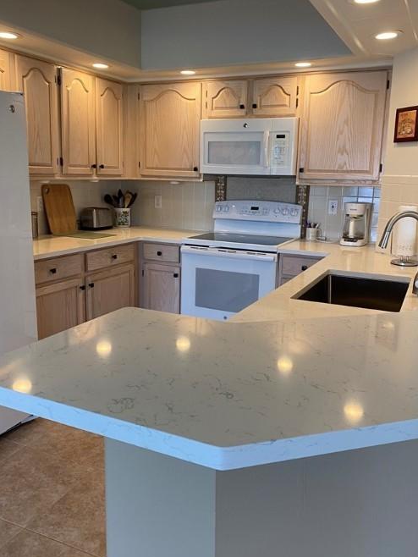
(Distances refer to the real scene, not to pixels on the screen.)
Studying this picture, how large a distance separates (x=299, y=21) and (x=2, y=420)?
2.92 metres

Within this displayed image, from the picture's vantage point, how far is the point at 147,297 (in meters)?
3.71

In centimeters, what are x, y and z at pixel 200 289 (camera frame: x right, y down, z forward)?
(-6, 8, 346)

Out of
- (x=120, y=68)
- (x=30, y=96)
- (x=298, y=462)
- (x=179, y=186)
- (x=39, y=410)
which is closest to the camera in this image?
(x=39, y=410)

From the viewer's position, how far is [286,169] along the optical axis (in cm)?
327

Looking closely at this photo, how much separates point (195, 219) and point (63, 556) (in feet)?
9.05

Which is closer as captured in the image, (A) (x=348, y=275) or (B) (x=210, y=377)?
(B) (x=210, y=377)

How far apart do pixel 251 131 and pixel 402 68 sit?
103cm

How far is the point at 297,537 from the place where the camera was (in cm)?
96

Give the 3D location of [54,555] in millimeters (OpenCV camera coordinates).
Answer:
(-568, 1019, 1746)

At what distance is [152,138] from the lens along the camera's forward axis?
12.2 ft

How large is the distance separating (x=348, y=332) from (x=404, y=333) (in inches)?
5.4

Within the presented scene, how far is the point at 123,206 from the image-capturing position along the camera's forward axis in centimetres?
411

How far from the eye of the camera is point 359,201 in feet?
11.2

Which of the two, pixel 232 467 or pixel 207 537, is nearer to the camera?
pixel 232 467

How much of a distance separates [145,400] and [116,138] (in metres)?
3.23

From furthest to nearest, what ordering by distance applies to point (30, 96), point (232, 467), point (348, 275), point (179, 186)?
point (179, 186) → point (30, 96) → point (348, 275) → point (232, 467)

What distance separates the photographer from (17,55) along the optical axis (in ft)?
9.05

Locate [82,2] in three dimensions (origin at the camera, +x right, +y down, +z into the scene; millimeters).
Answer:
(-798, -1743, 2928)

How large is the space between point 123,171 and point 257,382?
3.22 m

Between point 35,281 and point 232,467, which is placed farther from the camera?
point 35,281

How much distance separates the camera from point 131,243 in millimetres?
3557

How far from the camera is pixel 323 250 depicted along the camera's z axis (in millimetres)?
3101
